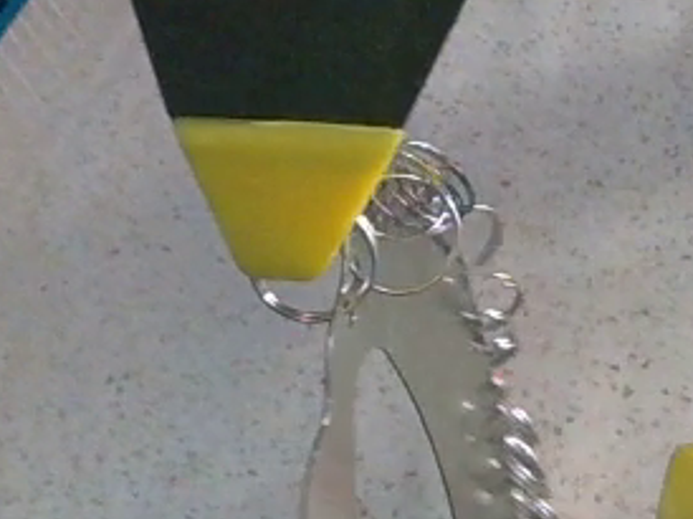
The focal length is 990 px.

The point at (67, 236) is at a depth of fifty-one centimetres.
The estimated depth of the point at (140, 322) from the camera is forty-five centimetres.
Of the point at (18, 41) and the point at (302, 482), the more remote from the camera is the point at (18, 41).
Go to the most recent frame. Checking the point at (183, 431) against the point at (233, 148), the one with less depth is the point at (233, 148).
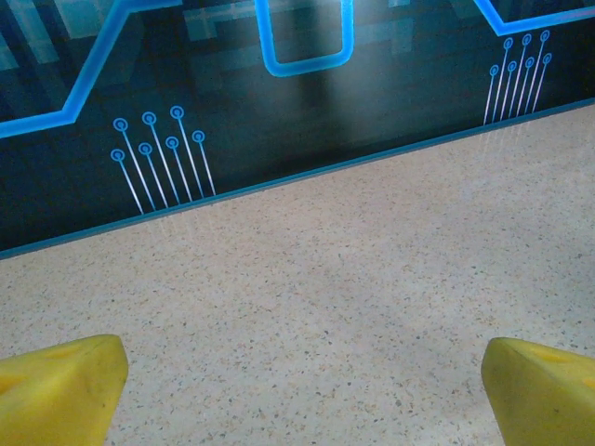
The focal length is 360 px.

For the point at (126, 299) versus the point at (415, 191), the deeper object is the point at (415, 191).
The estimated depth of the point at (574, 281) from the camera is thirty-four centimetres.
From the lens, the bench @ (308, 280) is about thirty-eight centimetres away.
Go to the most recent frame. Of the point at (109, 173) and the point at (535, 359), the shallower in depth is the point at (535, 359).
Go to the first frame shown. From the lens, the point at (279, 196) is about sixteen centimetres away.
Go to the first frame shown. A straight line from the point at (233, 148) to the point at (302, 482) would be twenty-four centimetres long.
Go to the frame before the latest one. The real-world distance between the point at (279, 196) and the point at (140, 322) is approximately thirty-one centimetres.
